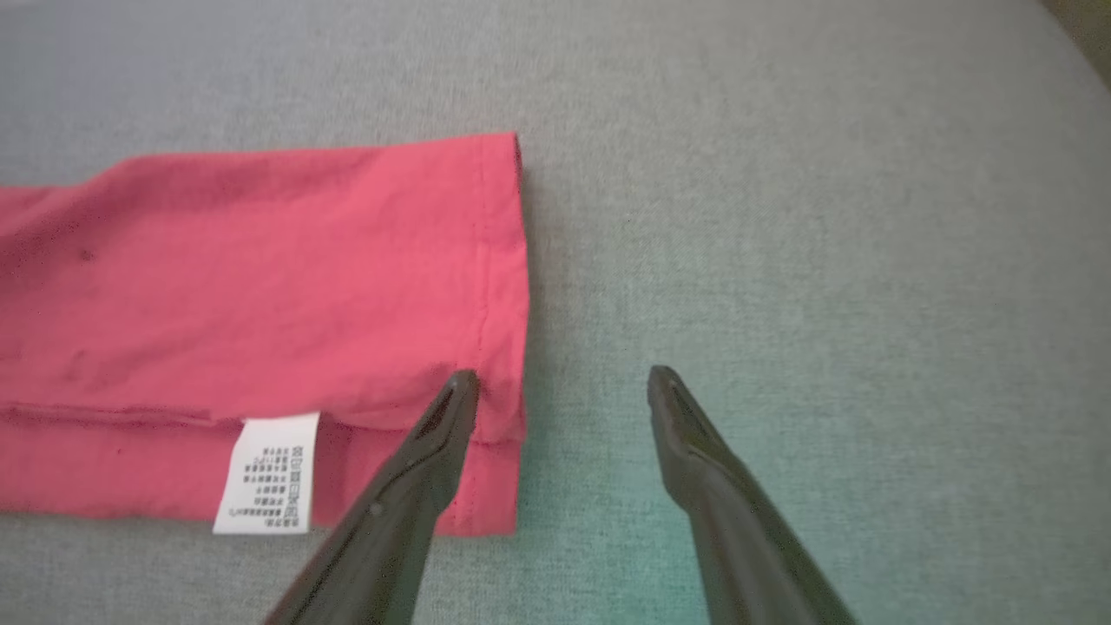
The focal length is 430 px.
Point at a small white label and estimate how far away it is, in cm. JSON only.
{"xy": [267, 489], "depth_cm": 11.3}
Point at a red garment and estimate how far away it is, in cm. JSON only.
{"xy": [272, 283], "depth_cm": 13.7}
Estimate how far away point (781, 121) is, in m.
0.181
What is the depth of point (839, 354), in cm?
14.6
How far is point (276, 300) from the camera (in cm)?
13.4
